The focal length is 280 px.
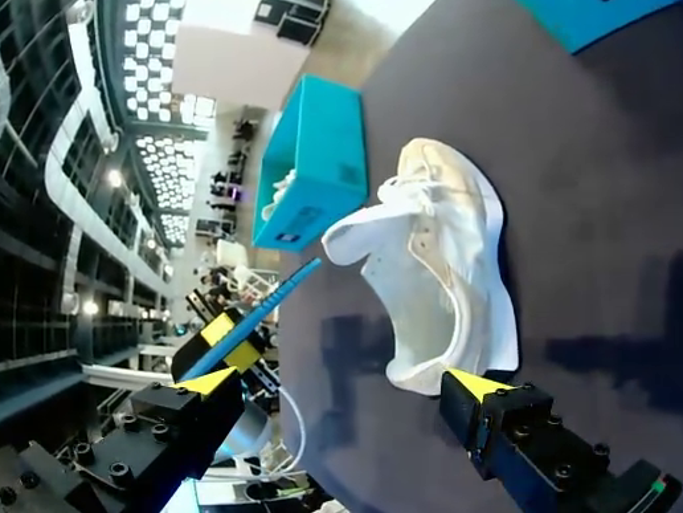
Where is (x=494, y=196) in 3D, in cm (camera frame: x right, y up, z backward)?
(15.8, 6.4, -25.4)

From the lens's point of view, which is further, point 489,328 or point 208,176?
point 208,176

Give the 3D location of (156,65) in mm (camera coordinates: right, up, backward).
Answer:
(-3966, 4200, -3962)

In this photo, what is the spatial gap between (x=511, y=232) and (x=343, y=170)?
1.055 feet

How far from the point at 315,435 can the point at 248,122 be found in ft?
23.274

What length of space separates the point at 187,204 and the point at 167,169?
116.7cm

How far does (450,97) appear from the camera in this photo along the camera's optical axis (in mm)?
328

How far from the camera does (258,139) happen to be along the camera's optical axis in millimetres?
6123

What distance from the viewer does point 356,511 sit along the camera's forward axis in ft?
1.263

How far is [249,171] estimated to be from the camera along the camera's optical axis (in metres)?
6.330

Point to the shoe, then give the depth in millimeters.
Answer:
[450, 264], 208 millimeters

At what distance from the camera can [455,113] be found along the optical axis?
1.049ft

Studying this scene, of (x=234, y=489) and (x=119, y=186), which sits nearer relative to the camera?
(x=234, y=489)

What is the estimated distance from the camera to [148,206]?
629.9 centimetres

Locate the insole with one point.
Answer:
(265, 308)

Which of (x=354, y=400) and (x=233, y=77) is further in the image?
(x=233, y=77)

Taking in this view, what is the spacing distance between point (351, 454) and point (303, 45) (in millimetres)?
5824

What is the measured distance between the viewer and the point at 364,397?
43.5 cm

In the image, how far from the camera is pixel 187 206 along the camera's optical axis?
6613 mm
